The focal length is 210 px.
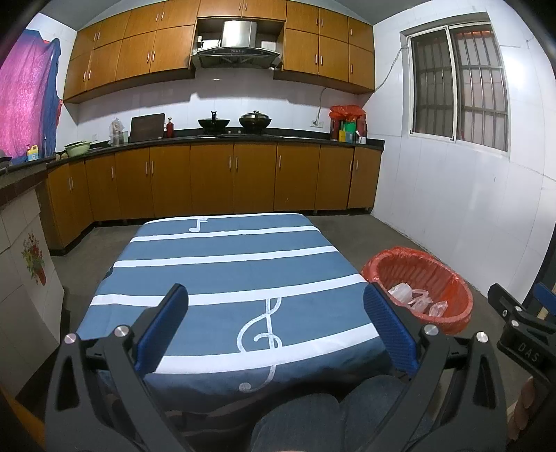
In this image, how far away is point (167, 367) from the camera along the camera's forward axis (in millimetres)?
201

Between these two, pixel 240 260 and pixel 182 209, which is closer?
pixel 240 260

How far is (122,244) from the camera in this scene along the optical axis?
1.38 meters

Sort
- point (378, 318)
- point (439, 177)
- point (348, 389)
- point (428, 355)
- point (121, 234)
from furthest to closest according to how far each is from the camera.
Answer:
point (121, 234), point (439, 177), point (348, 389), point (378, 318), point (428, 355)

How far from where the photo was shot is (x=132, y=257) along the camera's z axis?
41.9 cm

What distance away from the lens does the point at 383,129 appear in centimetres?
193.4

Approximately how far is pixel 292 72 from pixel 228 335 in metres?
2.26

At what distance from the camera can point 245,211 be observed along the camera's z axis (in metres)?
1.94

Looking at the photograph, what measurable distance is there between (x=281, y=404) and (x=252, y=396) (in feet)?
0.19

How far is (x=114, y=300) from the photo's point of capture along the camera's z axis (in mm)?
284

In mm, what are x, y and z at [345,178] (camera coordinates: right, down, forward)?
(684, -490, 2047)

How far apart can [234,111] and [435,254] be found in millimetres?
2401

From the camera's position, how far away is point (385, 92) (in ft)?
5.78

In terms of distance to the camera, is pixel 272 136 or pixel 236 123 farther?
pixel 236 123

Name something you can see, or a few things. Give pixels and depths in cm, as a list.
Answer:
- table (226,275): 40.1 cm

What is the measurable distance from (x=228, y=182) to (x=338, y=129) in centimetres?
143.4

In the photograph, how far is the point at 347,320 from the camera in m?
0.30

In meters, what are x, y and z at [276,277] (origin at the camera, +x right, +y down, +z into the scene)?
(-0.003, 0.097, 0.403)
